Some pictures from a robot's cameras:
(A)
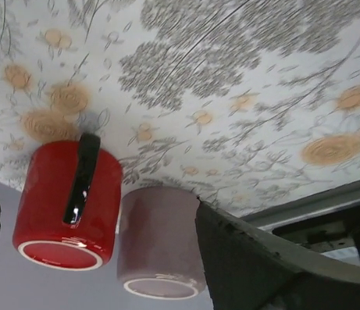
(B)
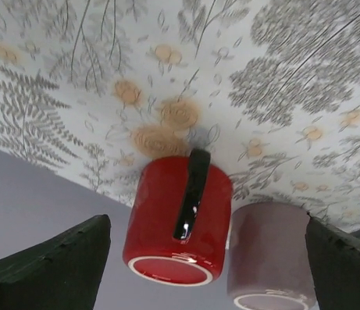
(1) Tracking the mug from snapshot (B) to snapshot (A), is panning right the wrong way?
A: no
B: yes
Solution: B
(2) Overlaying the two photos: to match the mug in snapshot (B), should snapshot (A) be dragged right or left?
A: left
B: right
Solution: B
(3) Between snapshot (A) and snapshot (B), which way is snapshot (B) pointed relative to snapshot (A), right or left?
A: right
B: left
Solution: B
